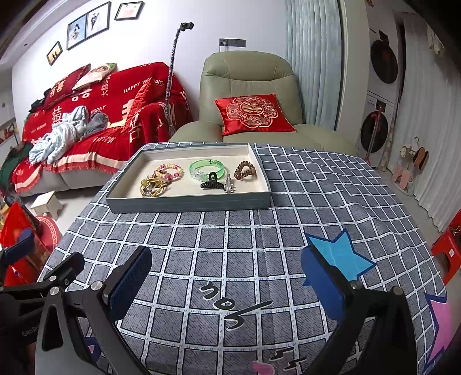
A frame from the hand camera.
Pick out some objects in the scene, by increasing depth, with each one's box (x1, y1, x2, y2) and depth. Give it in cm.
1. grey shallow box: [106, 143, 271, 213], 31.9 cm
2. silver hair clip: [224, 174, 234, 194], 32.3 cm
3. black hair claw clip: [200, 172, 225, 190], 32.5 cm
4. gold bracelet: [140, 177, 168, 198], 33.8 cm
5. brown hair tie: [234, 161, 256, 180], 35.5 cm
6. green bracelet: [189, 159, 226, 181], 35.6 cm
7. pink beaded bracelet: [154, 164, 184, 181], 37.7 cm
8. red cushion: [126, 78, 164, 124], 90.8 cm
9. red cushion: [215, 94, 296, 136], 92.2 cm
10. green leather armchair: [170, 51, 358, 155], 106.9 cm
11. red cushion: [22, 62, 169, 141], 118.0 cm

